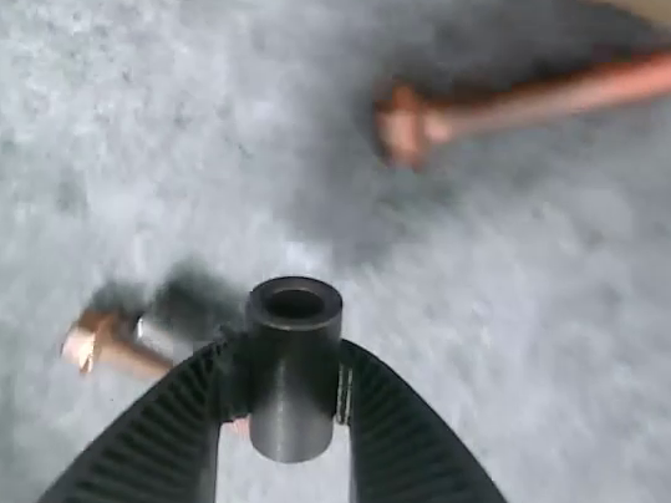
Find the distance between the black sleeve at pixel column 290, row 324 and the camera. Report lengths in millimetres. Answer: 107 mm
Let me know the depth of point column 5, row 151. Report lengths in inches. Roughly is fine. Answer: 5 in
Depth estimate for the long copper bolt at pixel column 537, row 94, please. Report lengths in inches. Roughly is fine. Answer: 5 in
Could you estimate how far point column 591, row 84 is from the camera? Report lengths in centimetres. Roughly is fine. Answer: 12 cm
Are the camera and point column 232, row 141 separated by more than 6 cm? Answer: yes
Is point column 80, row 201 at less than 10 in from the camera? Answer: yes
